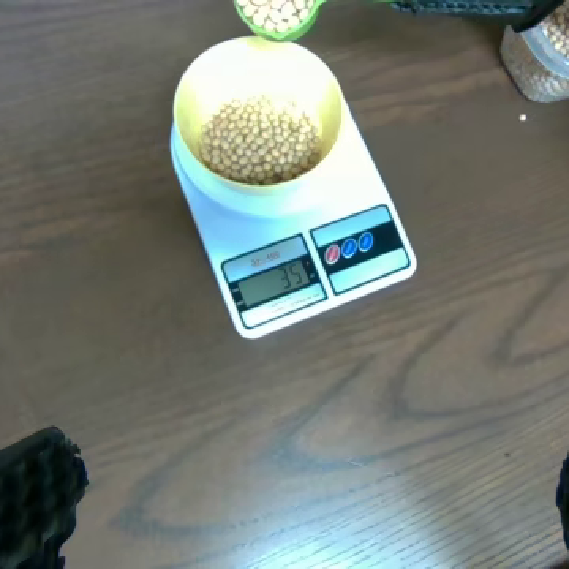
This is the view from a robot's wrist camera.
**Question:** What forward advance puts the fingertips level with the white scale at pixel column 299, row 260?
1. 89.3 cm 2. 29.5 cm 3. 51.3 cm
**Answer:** 2

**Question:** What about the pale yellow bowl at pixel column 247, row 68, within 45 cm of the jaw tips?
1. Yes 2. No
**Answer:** 1

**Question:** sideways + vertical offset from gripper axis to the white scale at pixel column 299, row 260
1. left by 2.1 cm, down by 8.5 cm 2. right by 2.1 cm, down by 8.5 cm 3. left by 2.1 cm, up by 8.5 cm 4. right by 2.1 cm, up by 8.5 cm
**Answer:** 1

